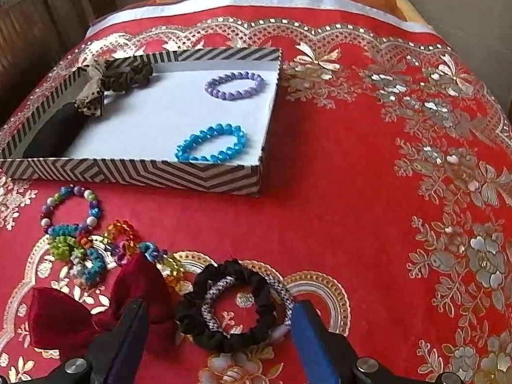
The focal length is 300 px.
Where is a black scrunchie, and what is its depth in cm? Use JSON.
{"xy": [192, 323], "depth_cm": 18.6}
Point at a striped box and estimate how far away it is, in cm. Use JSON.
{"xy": [198, 176], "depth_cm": 23.7}
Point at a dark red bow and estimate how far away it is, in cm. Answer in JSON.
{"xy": [60, 323], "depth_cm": 17.7}
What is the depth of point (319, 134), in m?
0.28
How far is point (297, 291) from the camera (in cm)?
19.7
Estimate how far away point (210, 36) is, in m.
0.41
